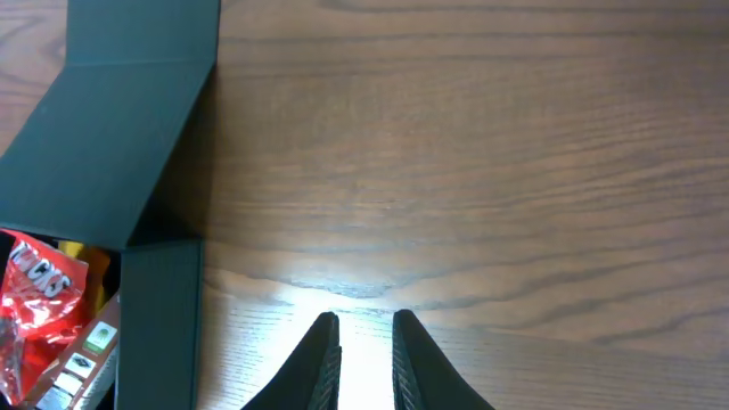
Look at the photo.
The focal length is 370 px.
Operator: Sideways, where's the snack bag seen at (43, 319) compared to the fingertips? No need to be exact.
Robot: 10 in to the left.
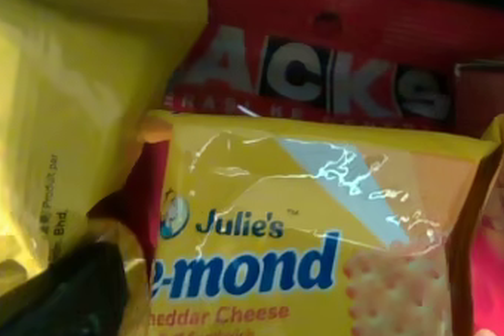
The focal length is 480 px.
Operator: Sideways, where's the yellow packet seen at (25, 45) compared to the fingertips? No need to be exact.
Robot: 2 in to the left.
